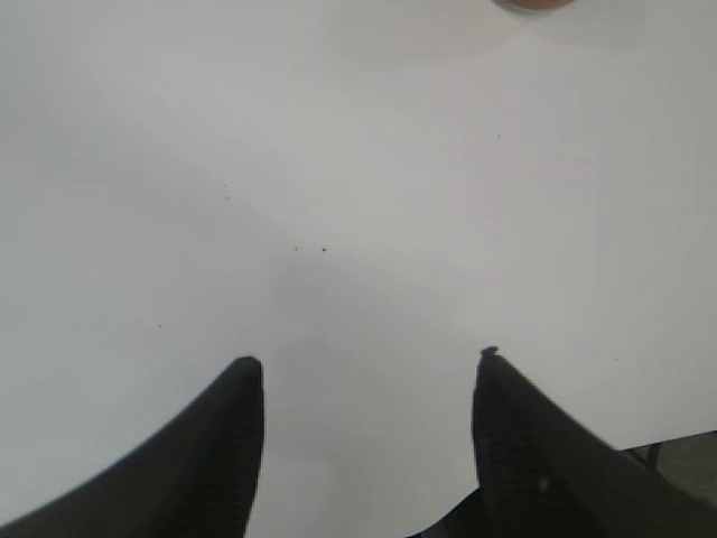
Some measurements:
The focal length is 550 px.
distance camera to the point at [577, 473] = 8 centimetres.
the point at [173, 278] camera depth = 24 centimetres.
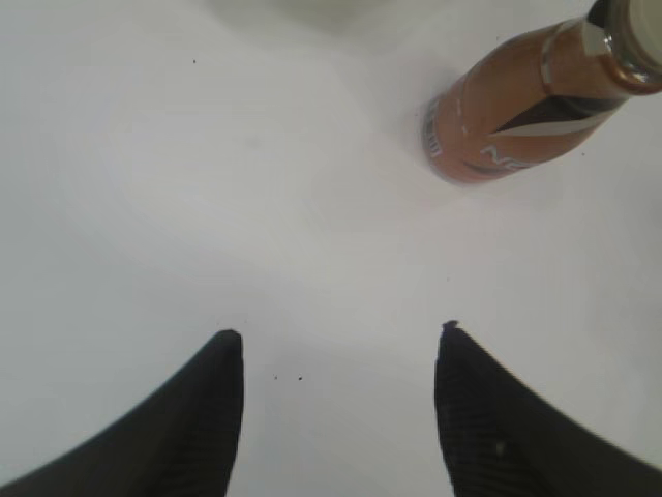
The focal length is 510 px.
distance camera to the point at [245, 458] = 26 centimetres.
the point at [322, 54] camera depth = 28 centimetres.
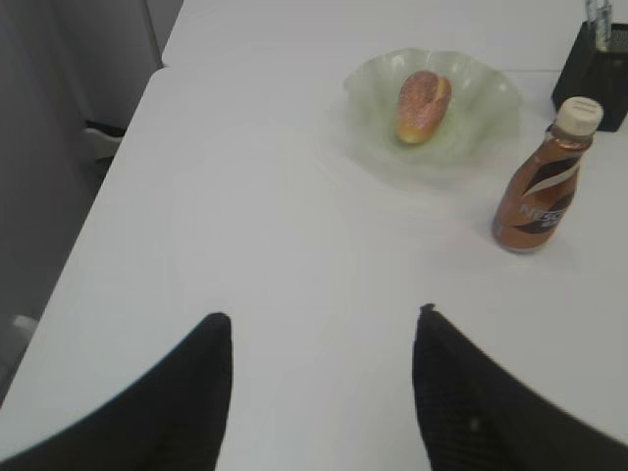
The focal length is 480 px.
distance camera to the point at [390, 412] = 39 centimetres.
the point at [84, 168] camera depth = 137 centimetres.
